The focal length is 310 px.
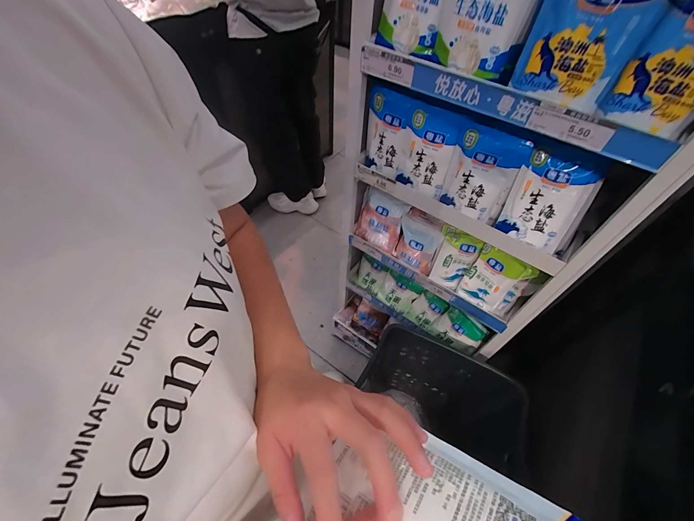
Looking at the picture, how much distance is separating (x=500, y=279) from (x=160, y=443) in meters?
0.702

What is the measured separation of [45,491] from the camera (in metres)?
0.122

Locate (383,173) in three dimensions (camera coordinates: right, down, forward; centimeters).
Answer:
(8.2, -19.4, 69.7)

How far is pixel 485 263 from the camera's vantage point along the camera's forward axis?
2.342 ft

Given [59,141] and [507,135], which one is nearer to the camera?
[59,141]

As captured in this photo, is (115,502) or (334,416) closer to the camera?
(115,502)

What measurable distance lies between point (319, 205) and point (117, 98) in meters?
1.602

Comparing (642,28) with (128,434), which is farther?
(642,28)

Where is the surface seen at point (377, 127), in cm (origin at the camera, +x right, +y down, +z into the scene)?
(6.3, -26.7, 62.5)

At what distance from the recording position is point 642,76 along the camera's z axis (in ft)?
1.258

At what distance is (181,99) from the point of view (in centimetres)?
21.4

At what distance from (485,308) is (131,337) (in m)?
0.744

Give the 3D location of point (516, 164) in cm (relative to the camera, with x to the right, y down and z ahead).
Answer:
(28.9, -16.3, 53.0)

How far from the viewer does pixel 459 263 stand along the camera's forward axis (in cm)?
76.0

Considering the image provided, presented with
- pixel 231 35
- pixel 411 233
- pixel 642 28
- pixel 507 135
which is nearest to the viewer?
pixel 642 28

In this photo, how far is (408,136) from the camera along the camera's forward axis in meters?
0.601

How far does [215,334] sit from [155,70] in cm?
17.2

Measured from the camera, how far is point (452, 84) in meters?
0.480

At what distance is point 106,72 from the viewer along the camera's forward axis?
0.554ft

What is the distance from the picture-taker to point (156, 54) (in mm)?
200

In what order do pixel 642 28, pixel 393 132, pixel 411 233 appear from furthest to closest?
pixel 411 233
pixel 393 132
pixel 642 28

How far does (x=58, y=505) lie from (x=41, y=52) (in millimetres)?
197

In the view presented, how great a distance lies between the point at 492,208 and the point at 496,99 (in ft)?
0.695
